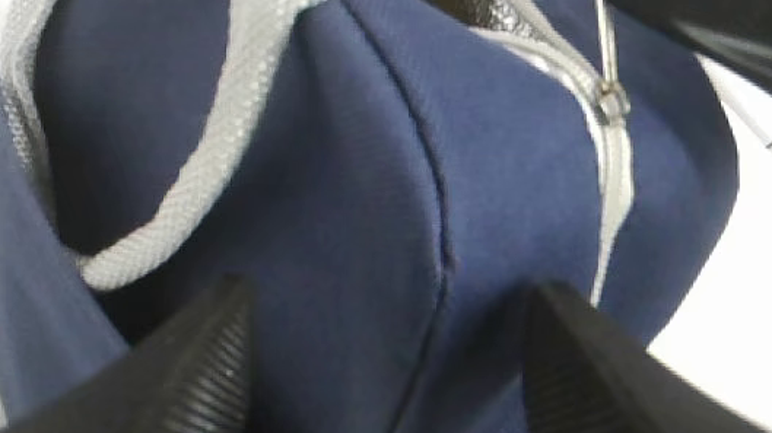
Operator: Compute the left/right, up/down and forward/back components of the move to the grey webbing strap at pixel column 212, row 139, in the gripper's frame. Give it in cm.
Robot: Shift 3cm to the left, 3cm up and 3cm forward.
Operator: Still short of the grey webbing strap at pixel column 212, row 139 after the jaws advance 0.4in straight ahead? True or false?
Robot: True
